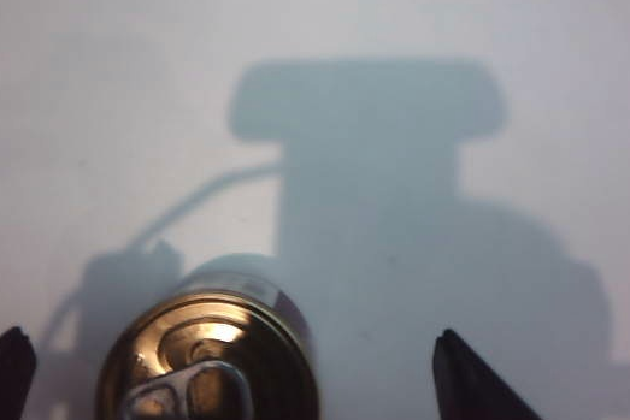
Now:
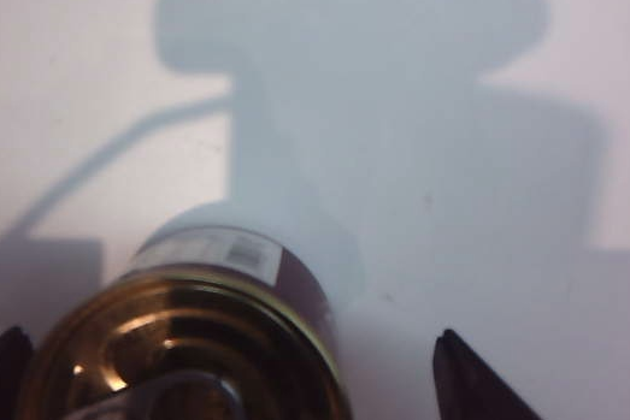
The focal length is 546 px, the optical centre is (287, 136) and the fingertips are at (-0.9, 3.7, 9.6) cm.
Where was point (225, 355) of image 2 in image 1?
[240, 353]
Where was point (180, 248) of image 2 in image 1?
[210, 282]
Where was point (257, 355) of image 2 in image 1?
[261, 353]
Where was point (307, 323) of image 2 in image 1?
[296, 333]
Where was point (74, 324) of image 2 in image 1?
[140, 325]
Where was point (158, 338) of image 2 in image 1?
[195, 338]
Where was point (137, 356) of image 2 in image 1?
[181, 350]
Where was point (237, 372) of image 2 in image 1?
[247, 366]
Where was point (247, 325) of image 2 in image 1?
[256, 334]
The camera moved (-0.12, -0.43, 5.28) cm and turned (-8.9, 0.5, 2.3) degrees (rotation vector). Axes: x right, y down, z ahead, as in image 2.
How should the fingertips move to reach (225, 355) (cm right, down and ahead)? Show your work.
Same point in image 1: (240, 353)
Lens distortion: small
Without the rotation = (240, 353) rotated by (8.9, -0.5, -2.3) degrees = (244, 262)
Disparity in y = 262 - 355 = -93 px
Pixels from centre = 262 - 136 = 126 px
Depth = (focal length * move down - pixels from centre * move ahead) / disparity = (546 * (-0.43) - 126 * 5.28) / (-93) = (-234.78 - 665.28) / (-93) = -900.06 / (-93) = 9.7 cm
Right of the camera = (x - centre x) * depth / focal length = (225 - 287) * 9.7 / 546 = -1.1 cm
Down from the camera = (y - centre y) * depth / focal length = (355 - 136) * 9.7 / 546 = 3.9 cm
From the fingertips = (right, down, depth) - fingertips = (-1.1, 3.9, 9.7) - (-0.9, 3.7, 9.6) = (-0.2, 0.2, 0.1) cm
Between the fingers? yes
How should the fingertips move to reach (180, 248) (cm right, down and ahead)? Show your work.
Same point in image 1: (210, 282)
Lens distortion: small
Without the rotation = (210, 282) rotated by (8.9, -0.5, -2.3) degrees = (212, 197)
Disparity in y = 197 - 248 = -51 px
Pixels from centre = 197 - 136 = 61 px
Depth = (focal length * move down - pixels from centre * move ahead) / disparity = (546 * (-0.43) - 61 * 5.28) / (-51) = (-234.78 - 322.08) / (-51) = -556.86 / (-51) = 10.9 cm
Right of the camera = (x - centre x) * depth / focal length = (180 - 287) * 10.9 / 546 = -2.1 cm
Down from the camera = (y - centre y) * depth / focal length = (248 - 136) * 10.9 / 546 = 2.2 cm
From the fingertips = (right, down, depth) - fingertips = (-2.1, 2.2, 10.9) - (-0.9, 3.7, 9.6) = (-1.2, -1.5, 1.3) cm
Between the fingers? no
